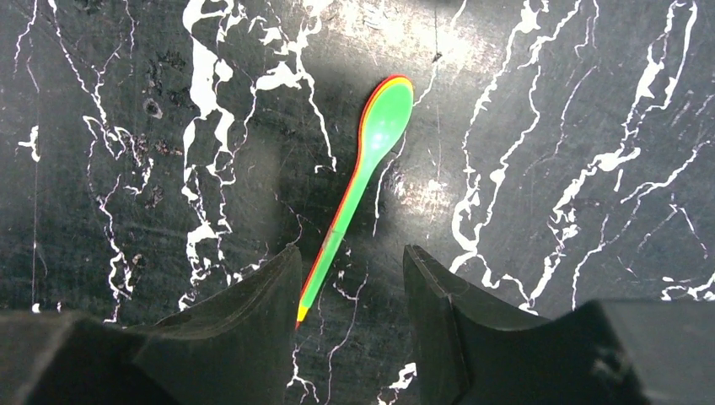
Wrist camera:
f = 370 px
The camera is separated from the spot at pixel [320, 282] by 0.184 m.
Straight-line distance, the spot at pixel [357, 191] to the spot at pixel [454, 61]: 0.072 m.
The camera's distance to the spot at pixel [454, 61] comes out to 0.160 m.
